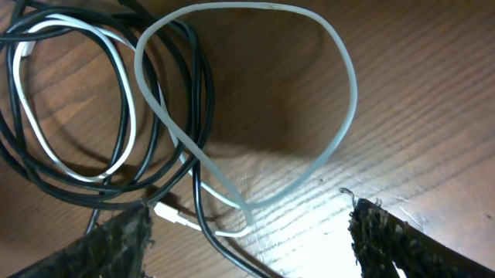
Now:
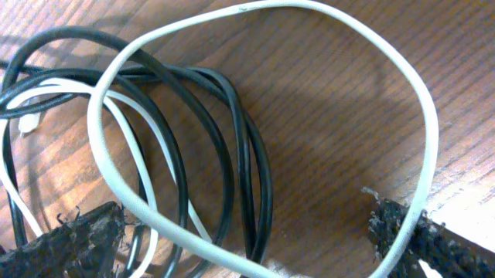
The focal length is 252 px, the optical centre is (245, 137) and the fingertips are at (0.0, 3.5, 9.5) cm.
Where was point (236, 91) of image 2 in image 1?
[198, 40]
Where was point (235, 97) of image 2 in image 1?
[198, 43]
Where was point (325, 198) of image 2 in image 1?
[253, 121]
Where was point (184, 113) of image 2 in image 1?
[160, 53]
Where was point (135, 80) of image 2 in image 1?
[124, 23]
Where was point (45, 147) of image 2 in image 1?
[38, 71]
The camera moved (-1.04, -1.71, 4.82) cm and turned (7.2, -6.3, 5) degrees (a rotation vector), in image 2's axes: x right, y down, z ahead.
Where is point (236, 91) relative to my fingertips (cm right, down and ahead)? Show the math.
Match in image 1: (198, 40)
Lens distortion: small
With the camera's turn undone = (198, 40) rotated by (-7.2, 6.3, -5) degrees = (221, 79)
Shift in x = 221 - 236 = -15 px
Pixels from centre = 221 - 245 = -24 px
Depth = (focal length * move right - pixels from centre * move ahead) / shift = (252 * (-1.04) - (-24) * 4.82) / (-15) = (-262.08 - (-115.68)) / (-15) = -146.4 / (-15) = 9.8 cm
Right of the camera = (x - centre x) * depth / focal length = (236 - 245) * 9.8 / 252 = -0.4 cm
Down from the camera = (y - centre y) * depth / focal length = (91 - 137) * 9.8 / 252 = -1.8 cm
From the fingertips = (right, down, depth) - fingertips = (-0.4, -1.8, 9.8) - (0.0, 3.5, 9.5) = (-0.4, -5.3, 0.3) cm
Between the fingers? no
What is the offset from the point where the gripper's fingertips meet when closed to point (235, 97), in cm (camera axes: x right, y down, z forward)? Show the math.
Match in image 1: (198, 43)
Lens distortion: small, but the shift is too small to rely on once the turn is undone
Depth ~ 10.2 cm
Right of the camera = (x - centre x) * depth / focal length = (235 - 245) * 10.2 / 252 = -0.4 cm
Down from the camera = (y - centre y) * depth / focal length = (97 - 137) * 10.2 / 252 = -1.6 cm
From the fingertips = (right, down, depth) - fingertips = (-0.4, -1.6, 10.2) - (0.0, 3.5, 9.5) = (-0.4, -5.1, 0.7) cm
Between the fingers? no
